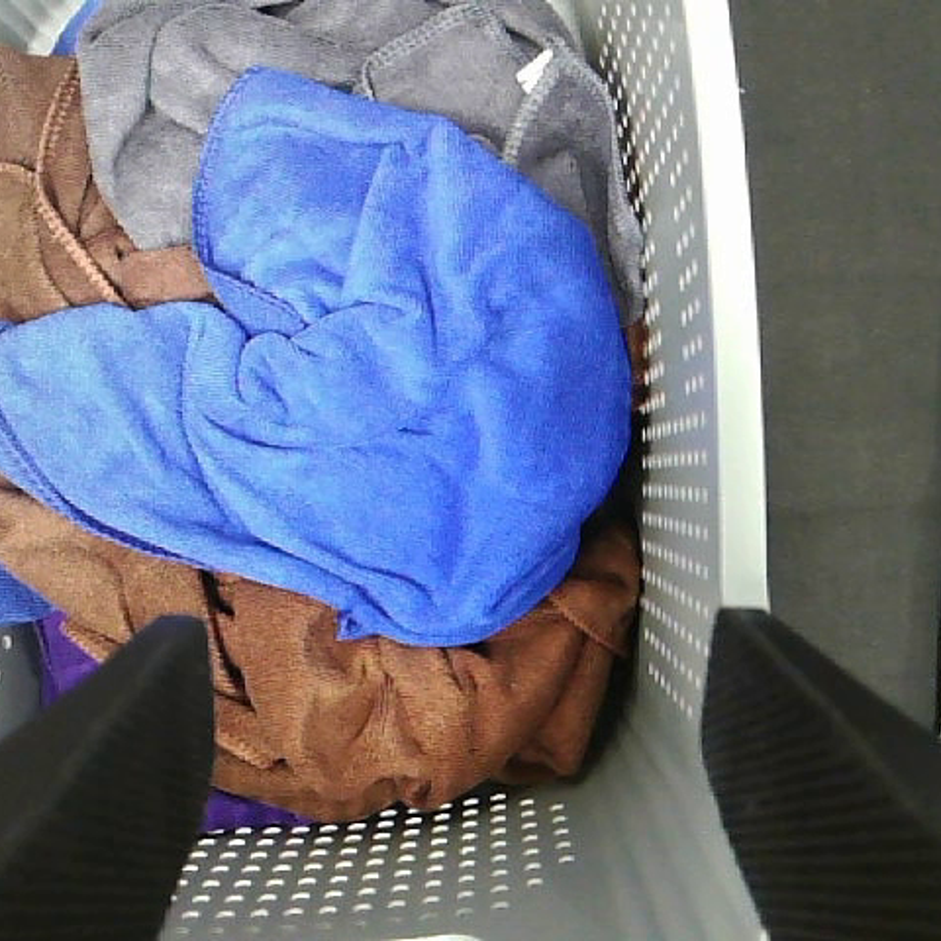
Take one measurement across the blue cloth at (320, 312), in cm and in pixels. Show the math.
Physical size: about 16.9 cm
Endpoints: (214, 567), (404, 111)
Size in the image = sqrt((404 - 214)^2 + (567 - 111)^2) = 494 px
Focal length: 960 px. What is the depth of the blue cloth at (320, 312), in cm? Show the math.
Depth = focal length * physical size / size in the image = 960 * 16.9 / 494 = 32.8 cm
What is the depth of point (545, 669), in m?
0.34
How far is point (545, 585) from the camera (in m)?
0.34
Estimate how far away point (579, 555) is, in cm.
35.6
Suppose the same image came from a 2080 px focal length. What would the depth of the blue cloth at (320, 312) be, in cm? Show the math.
Depth = focal length * physical size / size in the image = 2080 * 16.9 / 494 = 71.2 cm
